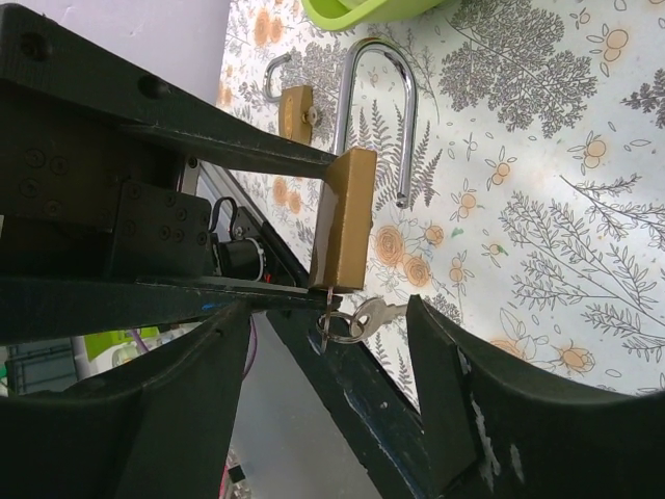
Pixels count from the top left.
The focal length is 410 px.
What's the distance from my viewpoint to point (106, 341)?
Approximately 103.3 centimeters.
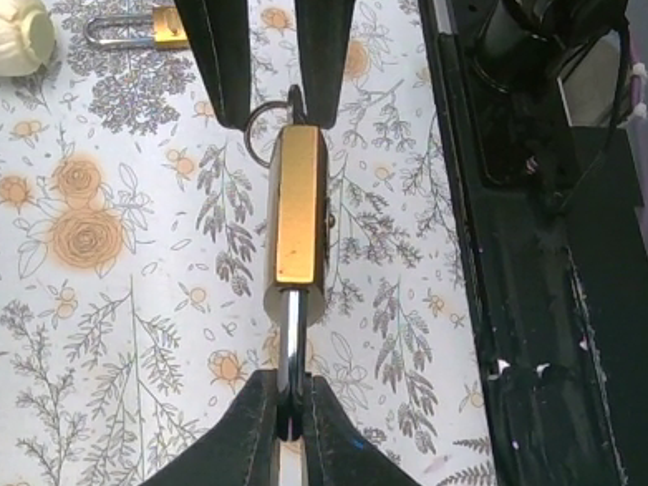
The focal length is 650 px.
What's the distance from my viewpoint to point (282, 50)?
Approximately 47.4 centimeters.
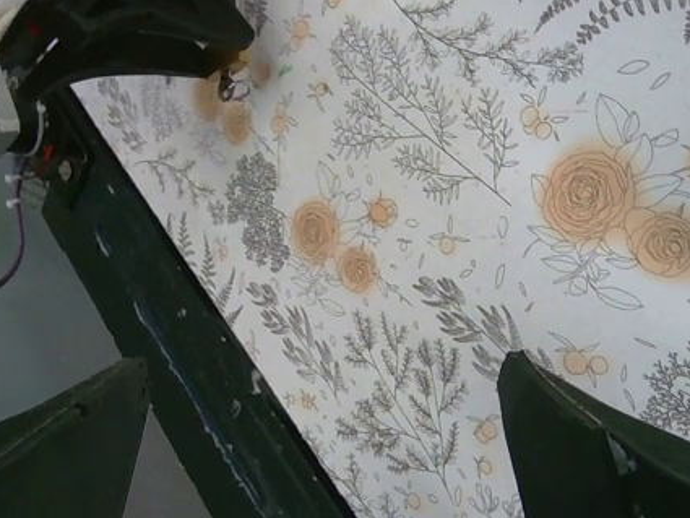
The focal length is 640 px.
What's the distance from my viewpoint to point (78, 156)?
Approximately 59.7 centimeters.
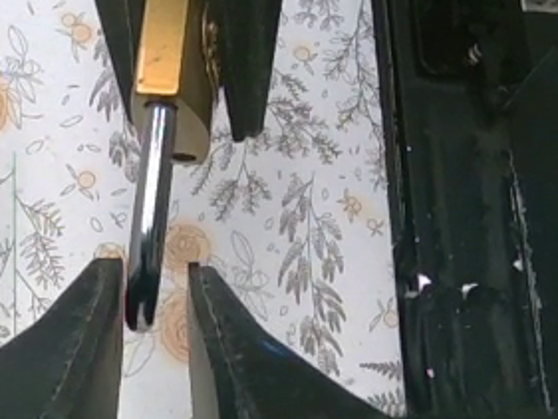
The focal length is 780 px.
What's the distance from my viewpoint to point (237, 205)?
Approximately 42.5 centimeters.
